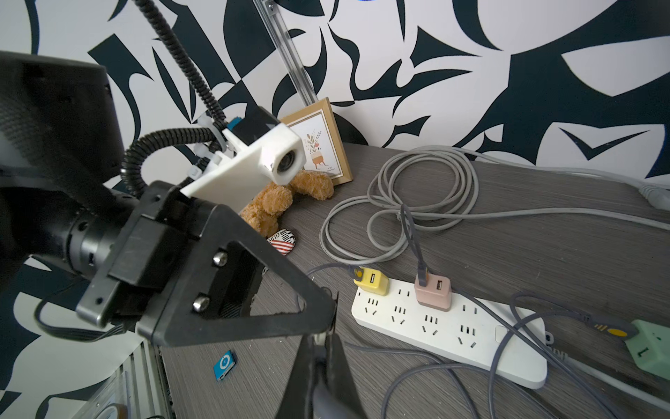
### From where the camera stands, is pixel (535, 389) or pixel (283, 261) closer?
pixel (283, 261)

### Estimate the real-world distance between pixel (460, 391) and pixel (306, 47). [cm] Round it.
69 centimetres

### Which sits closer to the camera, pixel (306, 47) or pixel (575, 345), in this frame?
pixel (575, 345)

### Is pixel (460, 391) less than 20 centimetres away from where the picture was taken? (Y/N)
N

